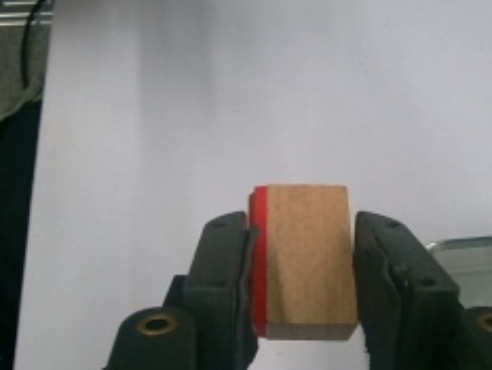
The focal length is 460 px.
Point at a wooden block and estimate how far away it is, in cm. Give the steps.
Pixel: (303, 269)
Opposite edges: (301, 186), (305, 340)
Apparent size = sqrt((305 - 301)**2 + (340 - 186)**2) = 154 px
Real size ~ 3.1 cm
Distance = focal length * real size / apparent size = 460 * 3.1 / 154 = 9.3 cm
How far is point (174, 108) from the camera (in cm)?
24.9
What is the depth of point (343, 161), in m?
0.24
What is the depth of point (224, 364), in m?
0.07
